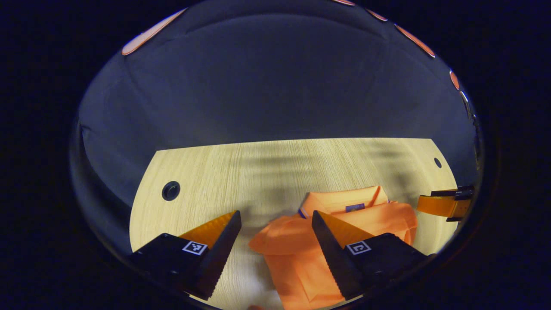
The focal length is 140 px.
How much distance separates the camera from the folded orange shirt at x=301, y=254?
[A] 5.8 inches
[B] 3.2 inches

[A]

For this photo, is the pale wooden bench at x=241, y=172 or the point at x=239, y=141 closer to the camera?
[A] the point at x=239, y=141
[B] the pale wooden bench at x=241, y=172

[B]

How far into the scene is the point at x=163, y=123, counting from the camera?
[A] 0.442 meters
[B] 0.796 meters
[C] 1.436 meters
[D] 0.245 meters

[D]

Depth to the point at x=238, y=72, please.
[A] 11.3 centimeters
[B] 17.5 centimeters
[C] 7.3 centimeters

[B]

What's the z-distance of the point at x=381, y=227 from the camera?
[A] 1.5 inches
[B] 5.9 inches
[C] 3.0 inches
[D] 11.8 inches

[B]

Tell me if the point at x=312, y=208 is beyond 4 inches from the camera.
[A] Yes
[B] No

[A]

